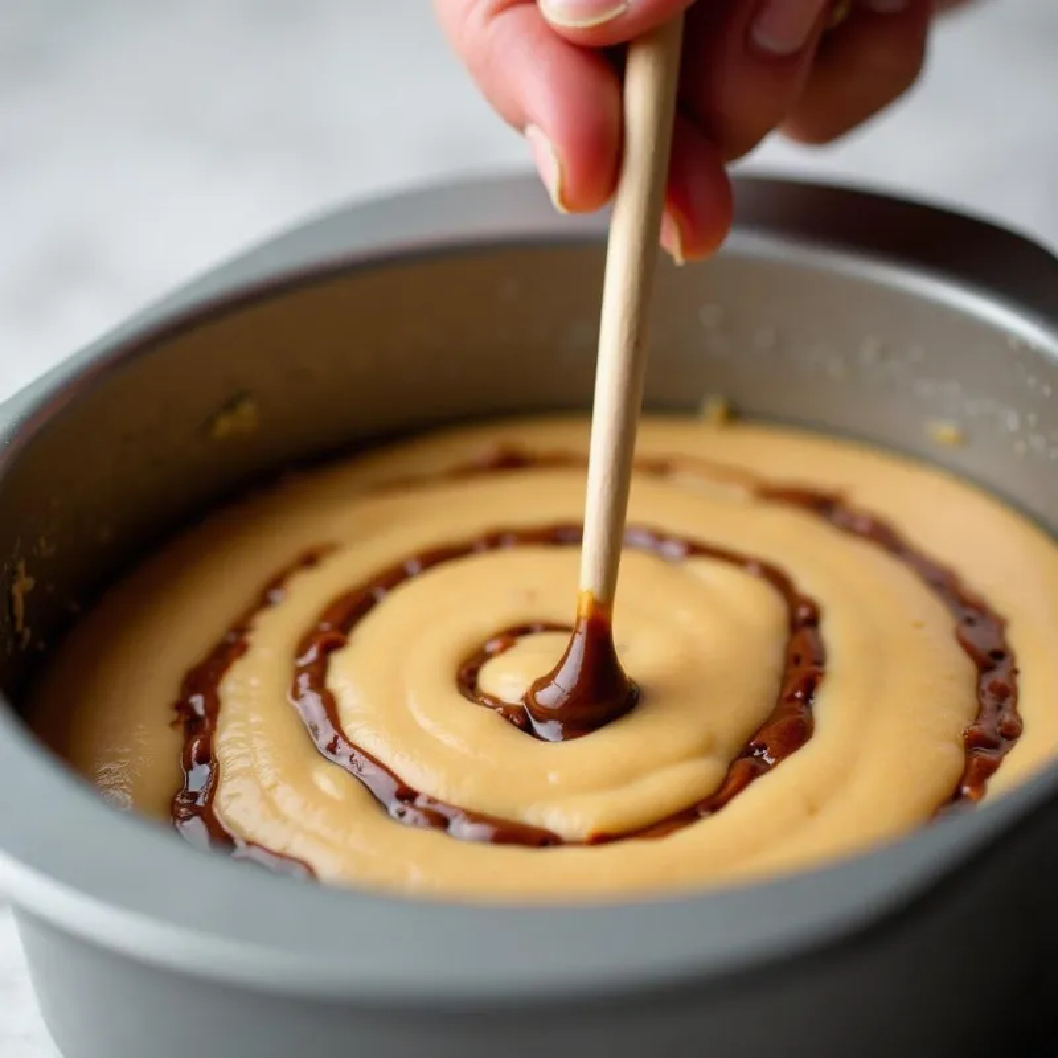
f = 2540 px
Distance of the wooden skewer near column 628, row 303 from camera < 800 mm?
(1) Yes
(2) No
1
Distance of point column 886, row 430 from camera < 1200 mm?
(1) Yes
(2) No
1
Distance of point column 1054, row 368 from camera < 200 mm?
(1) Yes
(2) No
2
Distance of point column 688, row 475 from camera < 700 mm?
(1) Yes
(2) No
1
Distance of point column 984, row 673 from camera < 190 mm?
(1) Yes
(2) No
2
